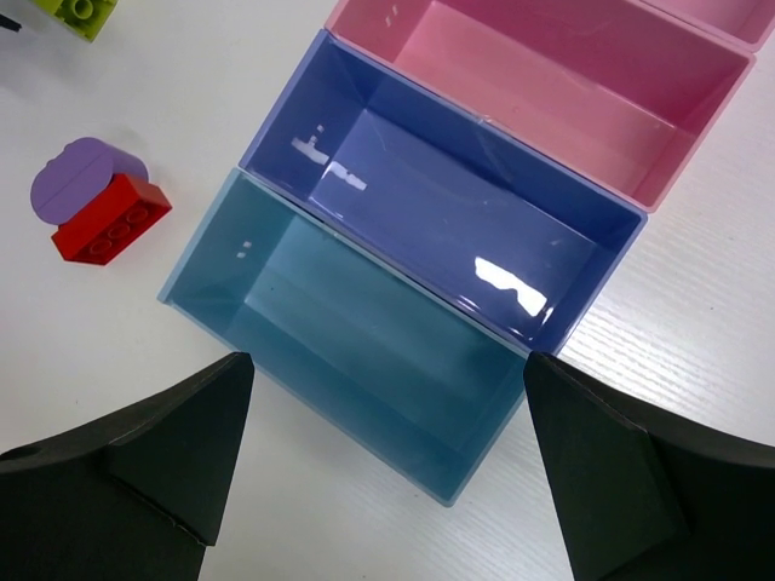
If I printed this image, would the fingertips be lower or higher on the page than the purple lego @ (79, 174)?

lower

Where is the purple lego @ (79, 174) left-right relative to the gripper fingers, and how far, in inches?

left by 7.4 inches

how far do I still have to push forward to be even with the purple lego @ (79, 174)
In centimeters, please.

16.4 centimeters

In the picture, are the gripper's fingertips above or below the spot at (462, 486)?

above

